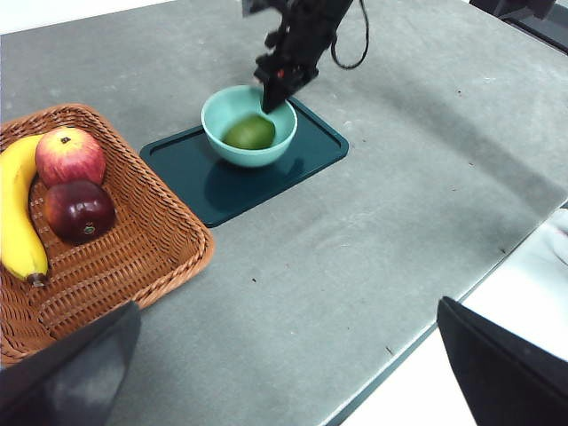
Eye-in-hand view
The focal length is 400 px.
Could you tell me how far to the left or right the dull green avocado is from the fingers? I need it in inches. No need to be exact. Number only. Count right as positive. -2
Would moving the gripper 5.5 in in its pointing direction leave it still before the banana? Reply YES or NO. YES
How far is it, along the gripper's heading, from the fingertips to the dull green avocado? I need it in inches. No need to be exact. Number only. 17
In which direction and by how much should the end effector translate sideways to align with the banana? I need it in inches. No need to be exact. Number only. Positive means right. -11
